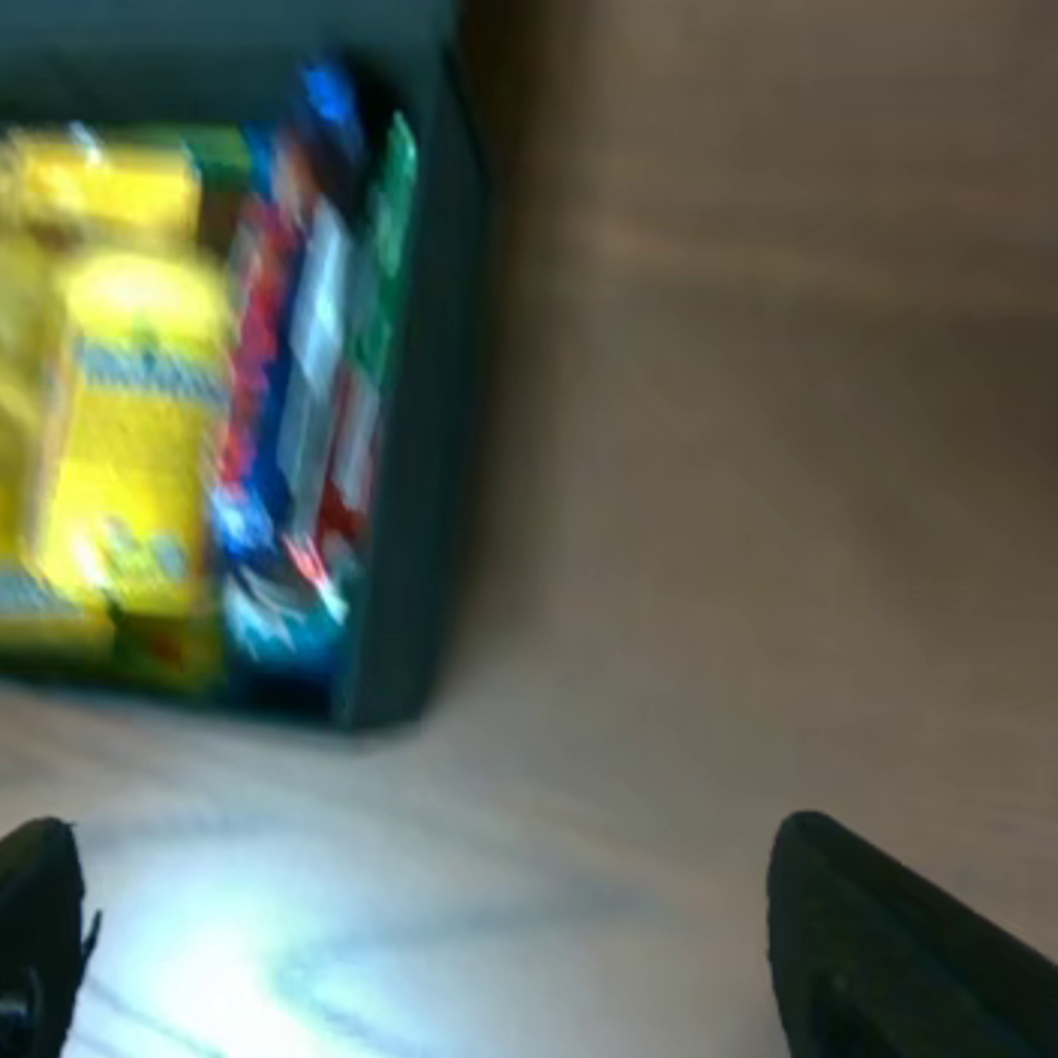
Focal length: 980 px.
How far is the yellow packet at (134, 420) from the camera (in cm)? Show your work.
Real size ≈ 9.2 cm
Edges: (115, 603), (153, 253)
Apparent size = √((153 − 115)² + (603 − 253)²) = 352 px
Distance = focal length × real size ÷ apparent size = 980 × 9.2 ÷ 352 = 25.6 cm
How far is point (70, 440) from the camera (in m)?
0.249
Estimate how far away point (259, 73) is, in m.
0.265
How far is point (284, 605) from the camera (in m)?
0.239
